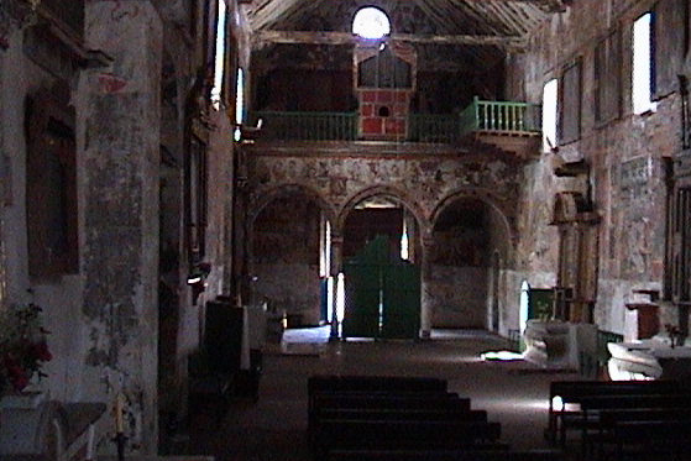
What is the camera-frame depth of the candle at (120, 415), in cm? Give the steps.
Edges: (118, 393), (120, 433)
True span across the view ≈ 20.4 cm
Span in pixels = √((120 - 118)² + (433 - 393)²) = 40 px
Focal length ≈ 1080 px
Depth = focal length × true span / span in pixels = 1080 × 20.4 / 40 = 550.8 cm
